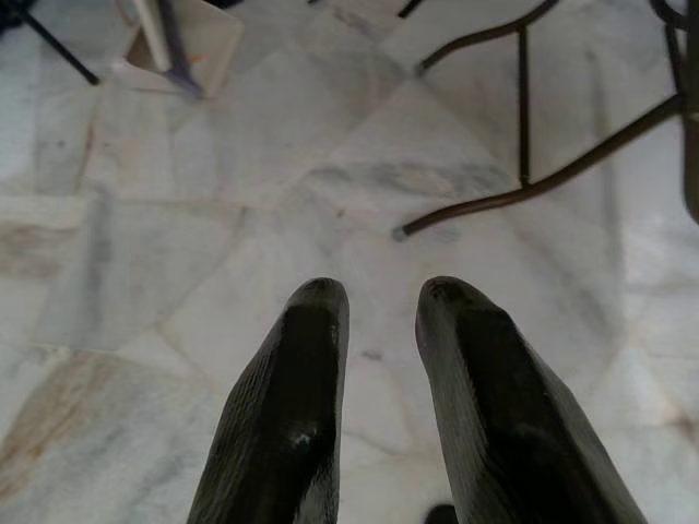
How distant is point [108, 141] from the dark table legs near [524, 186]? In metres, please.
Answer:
0.902 m
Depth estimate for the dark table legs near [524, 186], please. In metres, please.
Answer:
0.704 m
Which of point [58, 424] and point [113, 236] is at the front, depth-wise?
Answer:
point [58, 424]
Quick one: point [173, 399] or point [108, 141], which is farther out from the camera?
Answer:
point [108, 141]
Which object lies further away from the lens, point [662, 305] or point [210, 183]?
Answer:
point [210, 183]
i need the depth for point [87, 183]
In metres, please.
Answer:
0.962 m
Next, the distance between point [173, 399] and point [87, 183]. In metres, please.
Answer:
0.530 m
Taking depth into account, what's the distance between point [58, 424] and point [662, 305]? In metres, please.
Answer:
1.050 m
